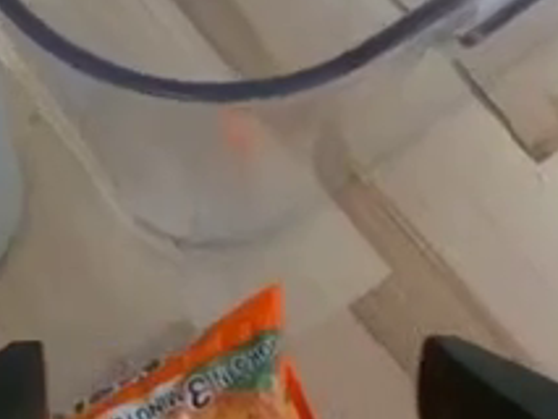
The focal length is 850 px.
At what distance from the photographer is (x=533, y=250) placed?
205 millimetres

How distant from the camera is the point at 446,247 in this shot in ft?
0.668

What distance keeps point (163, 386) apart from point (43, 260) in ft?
0.170

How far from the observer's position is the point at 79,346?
0.189 meters

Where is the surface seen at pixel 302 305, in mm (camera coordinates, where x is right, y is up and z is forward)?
(5, -22, 197)

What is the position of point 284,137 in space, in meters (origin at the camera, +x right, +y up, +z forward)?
(0.000, 0.017, 0.209)

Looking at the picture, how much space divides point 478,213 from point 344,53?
51 mm

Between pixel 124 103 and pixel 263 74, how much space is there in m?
0.035

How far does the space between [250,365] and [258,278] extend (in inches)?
1.45

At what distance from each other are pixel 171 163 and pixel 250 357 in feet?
0.194

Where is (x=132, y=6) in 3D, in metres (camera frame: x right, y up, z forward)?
(-0.038, 0.051, 0.216)

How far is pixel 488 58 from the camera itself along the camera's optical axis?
219 mm

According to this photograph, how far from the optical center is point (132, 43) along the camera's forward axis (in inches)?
8.38

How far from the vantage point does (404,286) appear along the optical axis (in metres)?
0.200

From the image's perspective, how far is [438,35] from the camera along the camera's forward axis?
22.0 centimetres

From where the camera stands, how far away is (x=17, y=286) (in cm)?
19.1

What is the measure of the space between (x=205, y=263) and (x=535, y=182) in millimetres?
80

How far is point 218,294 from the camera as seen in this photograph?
196mm
